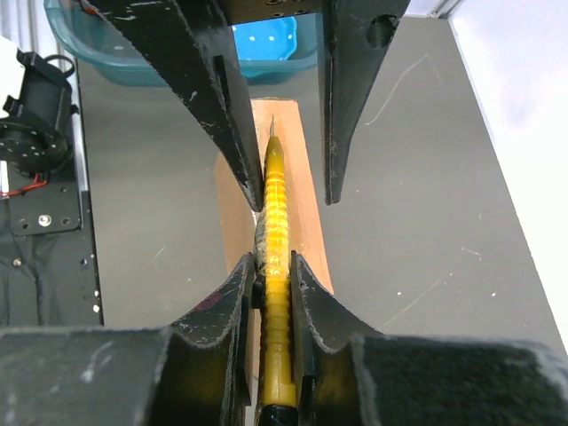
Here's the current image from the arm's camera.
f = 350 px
### Give me the depth of point (284, 35).
(1) 10.3 inches
(2) 2.2 inches
(3) 4.7 inches
(4) 22.3 inches
(4) 22.3 inches

### which is nearer, point (196, 87) or point (116, 363)
(1) point (116, 363)
(2) point (196, 87)
(1) point (116, 363)

### Tell which is farther away: point (295, 247) or point (464, 264).
(1) point (295, 247)
(2) point (464, 264)
(2) point (464, 264)

### Depth of point (74, 203) from the viewer?
(1) 32.4 inches
(2) 16.3 inches
(2) 16.3 inches

### the depth at point (517, 335)?
(1) 71.8 inches
(2) 22.8 inches
(3) 40.4 inches
(2) 22.8 inches

